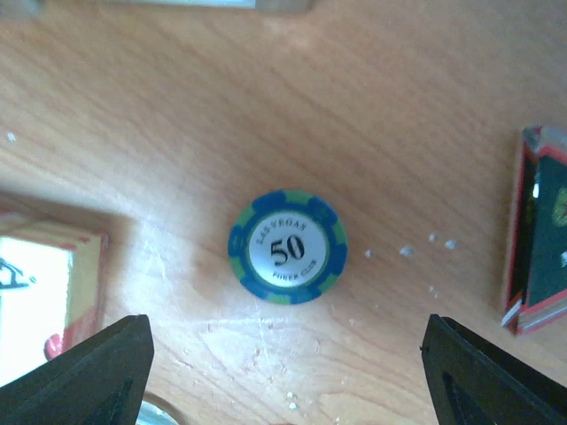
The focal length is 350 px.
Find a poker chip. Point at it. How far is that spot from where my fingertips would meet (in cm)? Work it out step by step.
Where the fingertips would meet: at (287, 334), depth ≈ 9.5 cm
Poker chip: at (288, 243), depth ≈ 11.6 cm
Forward = object depth - fingertip depth = 11.6 - 9.5 = 2.1 cm
Right of the fingertips ≈ 0.0 cm
Down from the fingertips ≈ -2.3 cm
Straight-line distance = √(forward² + right² + down²) = √(2.1² + 0.0² + (-2.3)²) = 3.1 cm
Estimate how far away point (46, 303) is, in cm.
10.3
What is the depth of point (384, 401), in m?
0.131
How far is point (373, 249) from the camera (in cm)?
11.9
